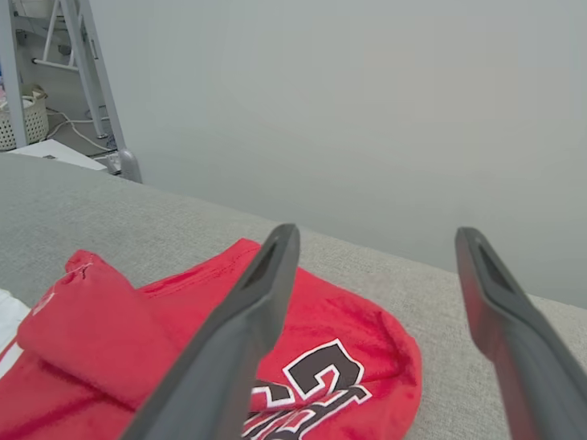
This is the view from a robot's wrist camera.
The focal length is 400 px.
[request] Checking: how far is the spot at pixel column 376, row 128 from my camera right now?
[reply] 53.5 centimeters.
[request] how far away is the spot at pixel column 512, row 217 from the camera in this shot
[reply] 49.4 centimeters.
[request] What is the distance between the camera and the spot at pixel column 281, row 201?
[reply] 70.5 centimeters.
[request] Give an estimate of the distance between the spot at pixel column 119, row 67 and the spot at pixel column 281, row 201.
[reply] 38.2 centimeters.
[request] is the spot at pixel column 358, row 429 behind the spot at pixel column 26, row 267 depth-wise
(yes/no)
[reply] No.
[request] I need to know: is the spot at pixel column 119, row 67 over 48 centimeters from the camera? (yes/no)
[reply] Yes.
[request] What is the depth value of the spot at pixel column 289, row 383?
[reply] 25.2 centimeters.
